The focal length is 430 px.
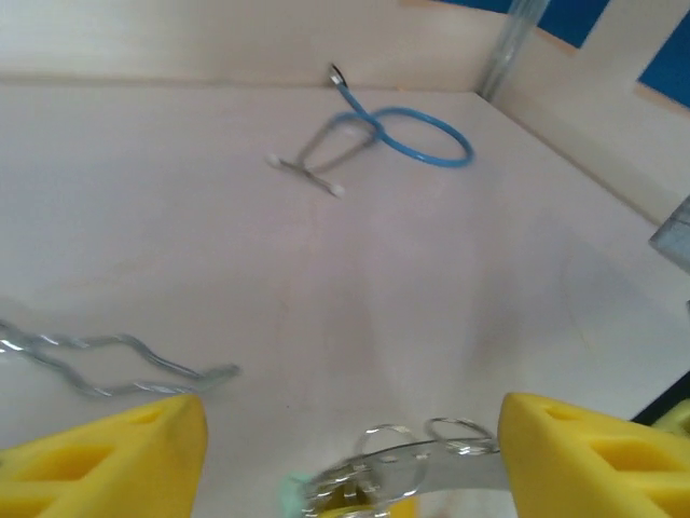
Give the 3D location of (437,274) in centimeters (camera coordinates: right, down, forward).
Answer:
(8.3, 1.5, 38.8)

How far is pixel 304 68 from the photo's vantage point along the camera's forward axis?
62.6 centimetres

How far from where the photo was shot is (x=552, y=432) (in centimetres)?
7.2

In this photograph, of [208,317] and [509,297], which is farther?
[509,297]

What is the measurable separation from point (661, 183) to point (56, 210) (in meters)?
0.762

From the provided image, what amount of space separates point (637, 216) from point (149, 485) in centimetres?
69.3

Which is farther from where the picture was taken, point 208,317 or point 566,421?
point 208,317

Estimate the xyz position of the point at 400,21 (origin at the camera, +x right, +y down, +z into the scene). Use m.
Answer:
(0.085, -0.367, 0.652)

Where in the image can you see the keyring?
(453,463)

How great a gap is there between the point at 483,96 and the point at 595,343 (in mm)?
610

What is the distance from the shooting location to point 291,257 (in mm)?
354

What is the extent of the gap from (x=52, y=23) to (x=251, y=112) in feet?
0.720

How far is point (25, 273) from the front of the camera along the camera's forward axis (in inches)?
10.89

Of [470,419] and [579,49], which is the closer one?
[470,419]

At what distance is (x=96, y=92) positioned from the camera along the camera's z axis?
0.453 m

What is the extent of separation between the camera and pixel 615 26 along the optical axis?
2.129 ft

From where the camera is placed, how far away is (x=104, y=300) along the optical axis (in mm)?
278

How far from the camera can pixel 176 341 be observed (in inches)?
10.68
